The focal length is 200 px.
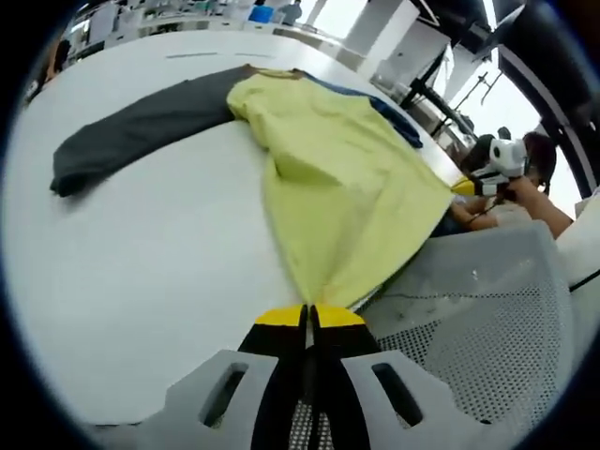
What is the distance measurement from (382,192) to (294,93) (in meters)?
0.212

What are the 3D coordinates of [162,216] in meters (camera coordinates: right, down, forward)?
(-0.102, -0.003, 0.112)

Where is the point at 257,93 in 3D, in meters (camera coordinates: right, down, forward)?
(-0.071, -0.178, 0.229)

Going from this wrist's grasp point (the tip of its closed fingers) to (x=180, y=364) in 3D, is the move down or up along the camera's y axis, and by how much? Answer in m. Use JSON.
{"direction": "down", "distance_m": 0.031}

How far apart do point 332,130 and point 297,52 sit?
0.591 metres

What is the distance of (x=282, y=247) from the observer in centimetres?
13.3

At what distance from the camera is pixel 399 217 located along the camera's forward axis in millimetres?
199

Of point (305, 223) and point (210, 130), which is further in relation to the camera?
point (210, 130)

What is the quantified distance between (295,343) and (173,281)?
3.20 inches

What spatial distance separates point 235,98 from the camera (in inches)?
8.03

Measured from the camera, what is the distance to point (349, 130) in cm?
26.6

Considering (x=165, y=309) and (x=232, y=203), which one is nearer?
(x=165, y=309)

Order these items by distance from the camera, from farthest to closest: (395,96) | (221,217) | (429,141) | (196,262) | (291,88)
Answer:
1. (395,96)
2. (429,141)
3. (291,88)
4. (221,217)
5. (196,262)

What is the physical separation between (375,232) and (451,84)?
179.65 inches

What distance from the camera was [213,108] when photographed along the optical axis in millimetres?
188

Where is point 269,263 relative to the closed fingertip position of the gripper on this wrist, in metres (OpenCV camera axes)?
(-0.023, -0.022, 0.002)

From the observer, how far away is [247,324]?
101 mm

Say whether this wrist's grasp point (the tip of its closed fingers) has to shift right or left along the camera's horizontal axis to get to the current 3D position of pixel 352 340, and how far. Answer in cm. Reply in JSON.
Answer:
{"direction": "right", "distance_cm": 2.2}

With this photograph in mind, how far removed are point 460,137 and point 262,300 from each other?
2100mm

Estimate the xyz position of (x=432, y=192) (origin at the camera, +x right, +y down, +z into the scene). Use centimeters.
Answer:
(19.9, -4.4, 26.8)

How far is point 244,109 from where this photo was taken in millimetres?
192

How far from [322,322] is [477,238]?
0.216 m

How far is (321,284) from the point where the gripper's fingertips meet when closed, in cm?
1.4

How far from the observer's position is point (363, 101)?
1.123 feet

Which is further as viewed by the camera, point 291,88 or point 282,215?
point 291,88

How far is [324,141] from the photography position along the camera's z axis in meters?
0.219

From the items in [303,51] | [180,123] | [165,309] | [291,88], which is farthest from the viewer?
[303,51]
